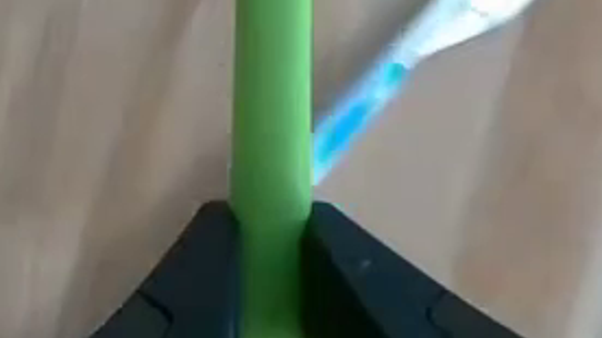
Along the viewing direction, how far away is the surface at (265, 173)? about 9.0 centimeters
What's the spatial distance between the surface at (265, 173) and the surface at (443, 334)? about 3.1 centimeters
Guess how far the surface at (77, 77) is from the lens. about 15.0 centimeters
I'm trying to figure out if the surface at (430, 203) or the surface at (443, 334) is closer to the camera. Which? the surface at (443, 334)
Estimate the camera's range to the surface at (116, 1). about 15.1 centimeters
